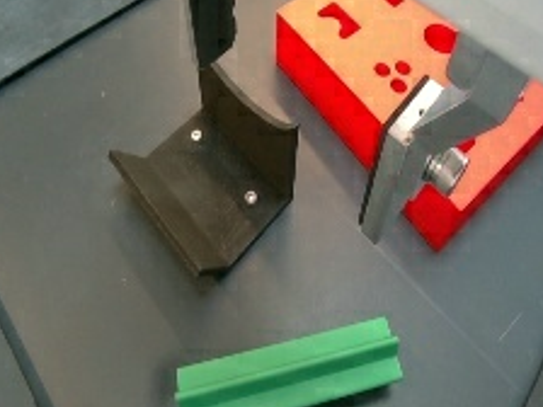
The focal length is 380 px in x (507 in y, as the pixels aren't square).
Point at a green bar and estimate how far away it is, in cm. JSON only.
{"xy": [277, 379], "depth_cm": 24.9}
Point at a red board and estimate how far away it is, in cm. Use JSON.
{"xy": [355, 44], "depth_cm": 36.4}
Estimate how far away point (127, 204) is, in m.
0.339
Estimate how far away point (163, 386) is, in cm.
27.2
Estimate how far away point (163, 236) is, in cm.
32.6
